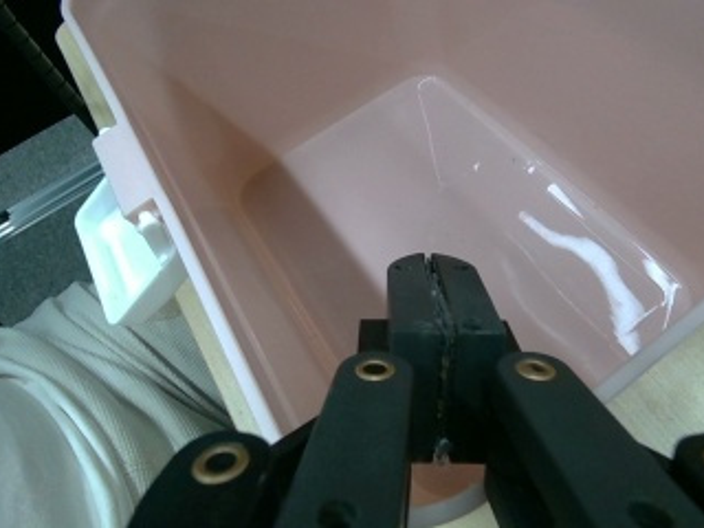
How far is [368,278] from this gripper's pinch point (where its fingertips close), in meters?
0.12

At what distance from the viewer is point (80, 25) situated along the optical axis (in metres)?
0.18

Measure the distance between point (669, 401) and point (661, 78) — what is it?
4.76 inches

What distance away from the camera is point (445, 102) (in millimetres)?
275

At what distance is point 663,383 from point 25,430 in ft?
1.01

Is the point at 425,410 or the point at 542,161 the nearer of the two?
the point at 425,410

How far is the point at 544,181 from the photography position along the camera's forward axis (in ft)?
0.77

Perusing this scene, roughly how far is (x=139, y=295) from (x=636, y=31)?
0.17 m

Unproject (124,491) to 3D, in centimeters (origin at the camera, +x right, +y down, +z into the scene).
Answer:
(-11.6, 11.6, 25.2)

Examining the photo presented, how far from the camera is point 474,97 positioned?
267 millimetres

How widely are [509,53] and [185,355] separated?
0.887ft

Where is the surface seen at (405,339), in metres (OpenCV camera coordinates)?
(0.009, 0.012, 0.076)

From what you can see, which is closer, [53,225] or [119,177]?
[119,177]

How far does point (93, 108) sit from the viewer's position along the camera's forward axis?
0.36 meters

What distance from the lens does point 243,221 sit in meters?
0.27

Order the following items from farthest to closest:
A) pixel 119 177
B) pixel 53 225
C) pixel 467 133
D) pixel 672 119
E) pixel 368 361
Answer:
pixel 53 225 → pixel 467 133 → pixel 672 119 → pixel 119 177 → pixel 368 361

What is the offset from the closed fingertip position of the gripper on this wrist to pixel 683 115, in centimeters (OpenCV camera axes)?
(9.2, -5.6, 3.8)

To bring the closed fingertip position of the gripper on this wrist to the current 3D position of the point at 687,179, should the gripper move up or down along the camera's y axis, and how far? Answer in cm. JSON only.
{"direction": "up", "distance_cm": 3.7}

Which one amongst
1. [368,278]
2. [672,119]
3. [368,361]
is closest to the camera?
[368,361]

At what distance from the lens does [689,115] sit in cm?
14.6

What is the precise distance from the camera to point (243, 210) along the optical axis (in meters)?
0.27

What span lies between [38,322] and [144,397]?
0.12 meters

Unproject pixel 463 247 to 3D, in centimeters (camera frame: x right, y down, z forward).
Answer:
(5.4, -0.8, 23.0)

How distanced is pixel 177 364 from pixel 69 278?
0.96 metres

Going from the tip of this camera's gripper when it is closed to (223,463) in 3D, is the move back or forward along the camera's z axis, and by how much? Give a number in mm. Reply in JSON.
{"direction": "back", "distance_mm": 52}

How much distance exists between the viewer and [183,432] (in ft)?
1.00

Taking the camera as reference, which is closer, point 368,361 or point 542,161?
point 368,361
